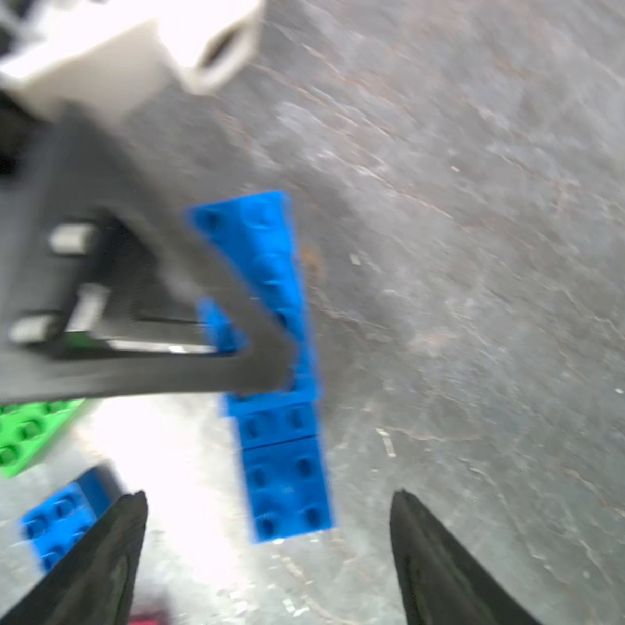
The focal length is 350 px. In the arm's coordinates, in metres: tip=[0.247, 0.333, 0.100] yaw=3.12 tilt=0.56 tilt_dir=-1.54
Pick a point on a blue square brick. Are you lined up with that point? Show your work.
Blue square brick: at (283, 470)
Going straight down, the gripper lands at: (273, 478)
Gap right in the image ≈ 0.003 m
Gap up in the image ≈ 0.003 m
Image right, in the arm's axes = (cos(yaw), sin(yaw)) = (cos(3.12), sin(3.12)) = (-1.000, 0.022)
Image up, in the arm's axes = (-sin(yaw), cos(yaw)) = (-0.022, -1.000)
Move = gap right × image right + gap up × image up = 0.003 × (-1.000, 0.022) + 0.003 × (-0.022, -1.000) = (-0.003, -0.003) m
Target = tip + move = (0.247, 0.333) + (-0.003, -0.003) = (0.244, 0.330) m
Distance to move = √((-0.003)² + (-0.003)²) = 0.004 m
Lined up (within 0.02 m)? 0.004 < 0.02, so yes
